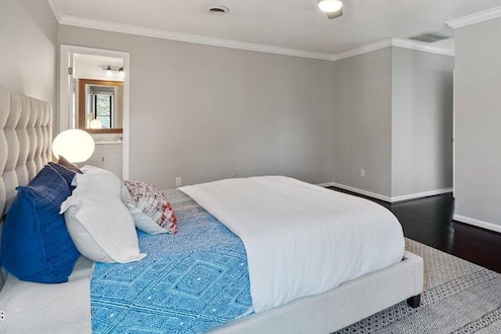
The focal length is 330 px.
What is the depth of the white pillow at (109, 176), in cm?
175.1
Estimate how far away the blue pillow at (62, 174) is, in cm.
197.7
